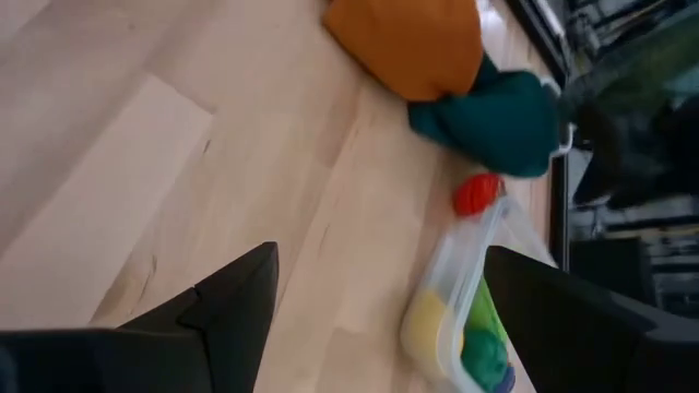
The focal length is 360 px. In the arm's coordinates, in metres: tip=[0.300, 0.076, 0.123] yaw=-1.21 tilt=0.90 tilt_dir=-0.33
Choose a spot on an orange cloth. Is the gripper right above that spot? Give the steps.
Orange cloth: at (411, 38)
Spot straight below the gripper: (224, 282)
Offset right in the image ≈ 0.116 m
Offset up in the image ≈ 0.200 m
Image right, in the arm's axes = (cos(yaw), sin(yaw)) = (cos(-1.21), sin(-1.21)) = (0.353, -0.936)
Image up, in the arm's axes = (-sin(yaw), cos(yaw)) = (0.936, 0.353)
Move = offset right × image right + offset up × image up = 0.116 × (0.353, -0.936) + 0.200 × (0.936, 0.353) = (0.228, -0.038) m
New position = tip + move = (0.300, 0.076) + (0.228, -0.038) = (0.528, 0.038) m
Length of the move = √(0.228² + (-0.038)²) = 0.231 m
Lined up (within 0.02 m)? 0.231 ≥ 0.02, so no
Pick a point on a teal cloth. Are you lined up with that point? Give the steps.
Teal cloth: at (496, 123)
Spot straight below the gripper: (224, 282)
Offset right in the image ≈ 0.239 m
Offset up in the image ≈ 0.162 m
Image right, in the arm's axes = (cos(yaw), sin(yaw)) = (cos(-1.21), sin(-1.21)) = (0.353, -0.936)
Image up, in the arm's axes = (-sin(yaw), cos(yaw)) = (0.936, 0.353)
Move = offset right × image right + offset up × image up = 0.239 × (0.353, -0.936) + 0.162 × (0.936, 0.353) = (0.236, -0.167) m
New position = tip + move = (0.300, 0.076) + (0.236, -0.167) = (0.536, -0.091) m
Length of the move = √(0.236² + (-0.167)²) = 0.289 m
Lined up (within 0.02 m)? 0.289 ≥ 0.02, so no
